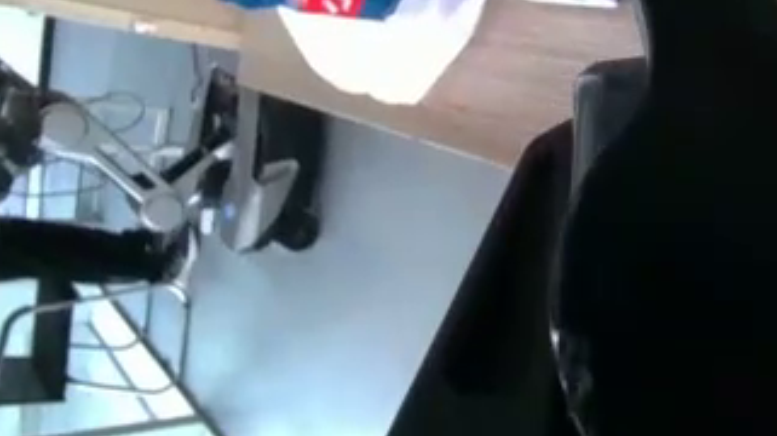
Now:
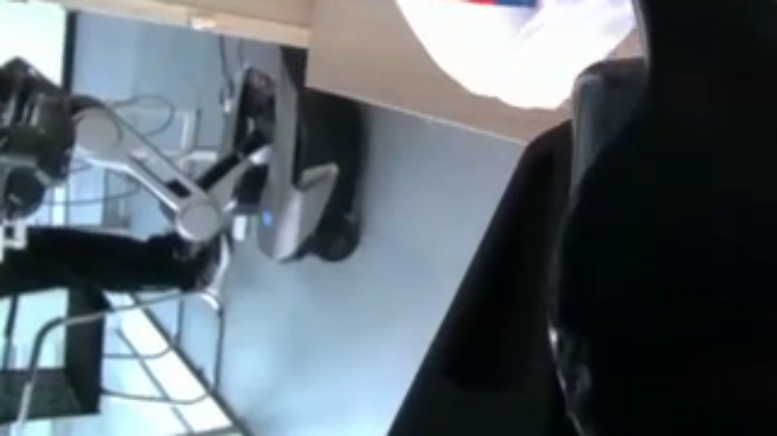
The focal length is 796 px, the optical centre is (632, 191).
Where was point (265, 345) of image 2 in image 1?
[228, 336]
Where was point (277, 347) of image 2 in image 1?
[239, 337]
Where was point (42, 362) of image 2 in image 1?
[9, 350]
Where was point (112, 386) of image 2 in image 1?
[79, 374]
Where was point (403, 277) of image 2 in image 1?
[357, 269]
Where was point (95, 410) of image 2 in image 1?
[61, 397]
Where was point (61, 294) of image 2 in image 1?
[30, 284]
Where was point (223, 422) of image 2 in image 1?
[187, 411]
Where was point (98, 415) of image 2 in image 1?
[63, 402]
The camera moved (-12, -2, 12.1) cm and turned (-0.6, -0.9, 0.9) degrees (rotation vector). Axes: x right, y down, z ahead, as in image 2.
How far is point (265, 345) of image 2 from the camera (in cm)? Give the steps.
Match in image 1: (228, 336)
Lens distortion: small
Without the rotation = (228, 336) rotated by (0.6, 0.9, -0.9) degrees = (247, 332)
Shift in x = 247 - 265 = -18 px
Pixels from centre = 247 - 632 = -385 px
Depth = (focal length * move right - pixels from centre * move ahead) / shift = (796 * (-12) - (-385) * 12.1) / (-18) = (-9552 - (-4658.5)) / (-18) = -4893.5 / (-18) = 271.9 cm
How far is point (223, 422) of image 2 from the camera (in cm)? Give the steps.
Match in image 1: (187, 411)
Lens distortion: small
Without the rotation = (187, 411) rotated by (0.6, 0.9, -0.9) degrees = (208, 407)
Shift in x = 208 - 223 = -15 px
Pixels from centre = 208 - 632 = -424 px
Depth = (focal length * move right - pixels from centre * move ahead) / shift = (796 * (-12) - (-424) * 12.1) / (-15) = (-9552 - (-5130.4)) / (-15) = -4421.6 / (-15) = 294.8 cm
